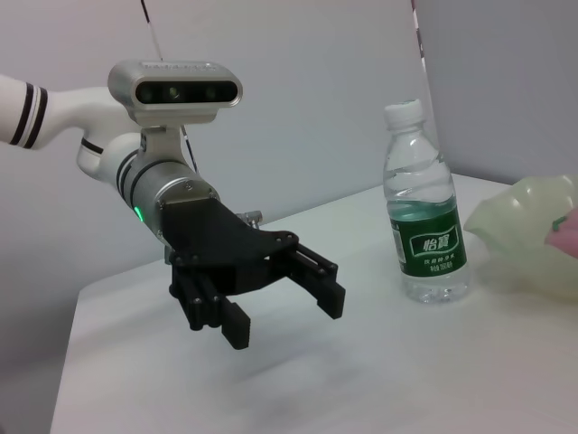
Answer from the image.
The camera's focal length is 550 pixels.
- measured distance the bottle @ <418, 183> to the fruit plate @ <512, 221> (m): 0.139
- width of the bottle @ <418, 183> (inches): 2.3
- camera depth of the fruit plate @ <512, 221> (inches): 21.1
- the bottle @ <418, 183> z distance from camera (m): 0.456
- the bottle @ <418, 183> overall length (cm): 17.5
